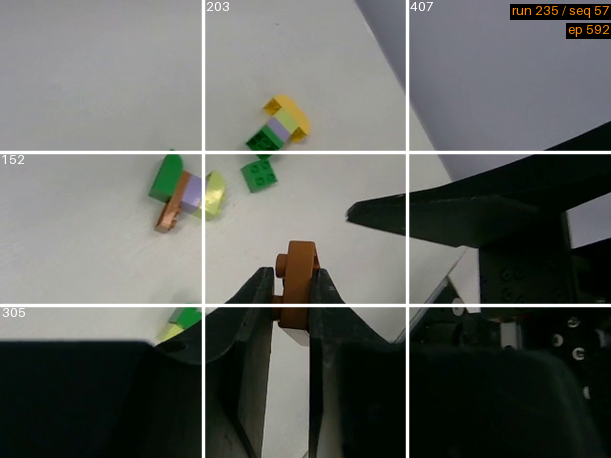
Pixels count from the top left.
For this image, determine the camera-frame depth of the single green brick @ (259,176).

0.441 m

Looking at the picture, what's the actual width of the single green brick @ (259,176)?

0.034 m

